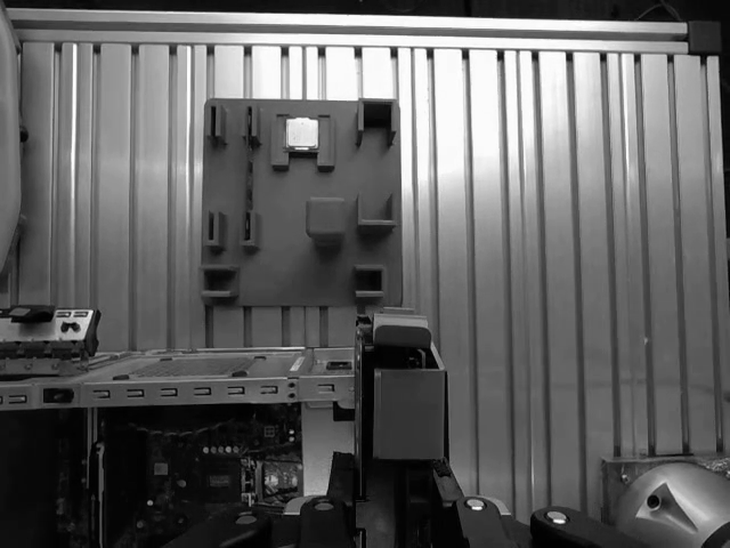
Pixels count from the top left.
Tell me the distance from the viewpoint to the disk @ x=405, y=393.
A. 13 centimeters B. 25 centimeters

A. 13 centimeters

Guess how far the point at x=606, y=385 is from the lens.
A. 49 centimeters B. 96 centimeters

A. 49 centimeters

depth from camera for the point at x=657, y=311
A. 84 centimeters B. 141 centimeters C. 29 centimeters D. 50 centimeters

D. 50 centimeters

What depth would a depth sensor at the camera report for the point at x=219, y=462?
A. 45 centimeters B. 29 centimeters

A. 45 centimeters

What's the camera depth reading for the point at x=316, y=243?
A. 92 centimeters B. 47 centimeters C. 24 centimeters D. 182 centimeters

B. 47 centimeters

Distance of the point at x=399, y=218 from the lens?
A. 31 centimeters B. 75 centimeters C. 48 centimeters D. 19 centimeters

C. 48 centimeters

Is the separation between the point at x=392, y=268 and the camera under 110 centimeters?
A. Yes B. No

A. Yes

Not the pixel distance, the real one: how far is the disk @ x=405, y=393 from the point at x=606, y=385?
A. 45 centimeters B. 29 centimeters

A. 45 centimeters

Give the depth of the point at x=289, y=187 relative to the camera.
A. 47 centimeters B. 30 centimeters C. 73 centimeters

A. 47 centimeters

